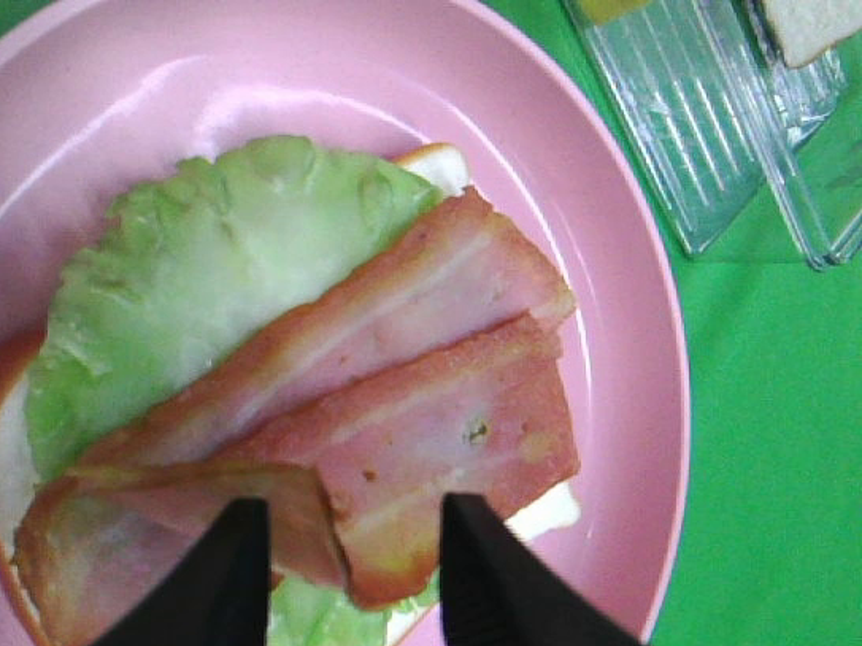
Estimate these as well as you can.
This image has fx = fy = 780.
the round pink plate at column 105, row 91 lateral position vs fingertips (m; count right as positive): -0.05
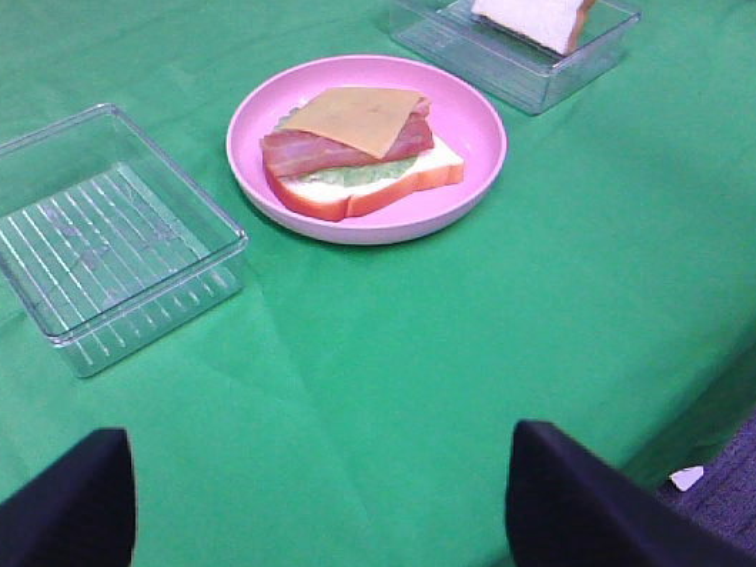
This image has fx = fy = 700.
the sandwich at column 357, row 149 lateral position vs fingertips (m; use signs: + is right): 0.03
